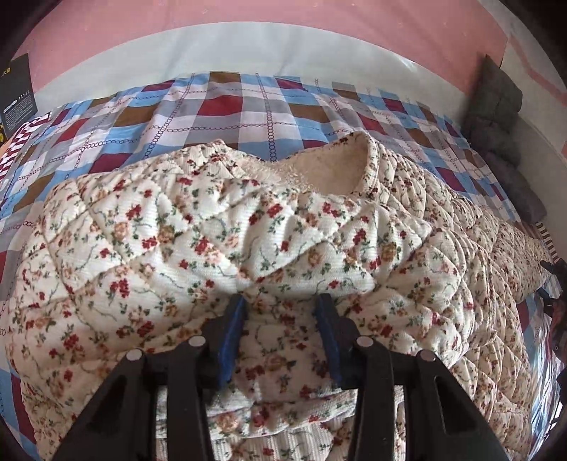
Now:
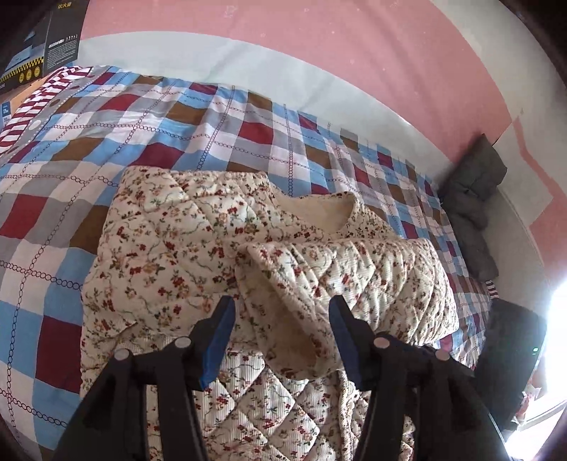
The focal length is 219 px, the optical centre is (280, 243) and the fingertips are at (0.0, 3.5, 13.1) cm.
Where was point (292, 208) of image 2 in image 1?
[268, 174]
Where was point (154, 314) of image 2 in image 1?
[46, 380]
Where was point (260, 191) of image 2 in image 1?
[212, 163]
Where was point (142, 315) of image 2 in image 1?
[37, 381]
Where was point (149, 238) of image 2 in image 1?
[47, 282]
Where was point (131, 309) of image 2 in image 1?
[28, 372]
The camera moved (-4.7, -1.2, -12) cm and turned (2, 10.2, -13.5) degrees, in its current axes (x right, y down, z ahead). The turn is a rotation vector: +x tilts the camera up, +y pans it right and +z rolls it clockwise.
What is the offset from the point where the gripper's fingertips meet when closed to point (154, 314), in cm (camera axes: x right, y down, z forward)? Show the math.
Match in image 1: (46, 380)
Lens distortion: too large to triangulate
Depth ≈ 13.7 cm
Right of the camera ≈ -9.4 cm
Down from the camera ≈ 5.3 cm
From the fingertips = (right, down, depth) − fingertips = (-9.4, 5.3, 13.7) − (0.0, 3.5, 13.1) = (-9.4, 1.8, 0.6) cm
Would closing now pinch that exact spot? no
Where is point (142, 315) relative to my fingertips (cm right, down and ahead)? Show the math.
Match in image 1: (37, 381)
Lens distortion: too large to triangulate
Depth ≈ 13.4 cm
Right of the camera ≈ -10.4 cm
Down from the camera ≈ 5.4 cm
From the fingertips = (right, down, depth) − fingertips = (-10.4, 5.4, 13.4) − (0.0, 3.5, 13.1) = (-10.4, 1.9, 0.3) cm
Would closing now pinch that exact spot? no
